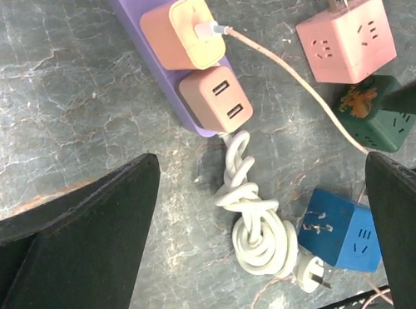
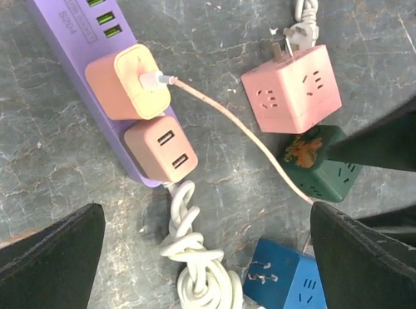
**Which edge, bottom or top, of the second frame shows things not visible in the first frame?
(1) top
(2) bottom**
1

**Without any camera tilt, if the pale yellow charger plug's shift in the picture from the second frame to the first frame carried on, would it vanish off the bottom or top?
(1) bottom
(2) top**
2

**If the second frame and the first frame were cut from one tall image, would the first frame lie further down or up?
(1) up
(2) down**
2

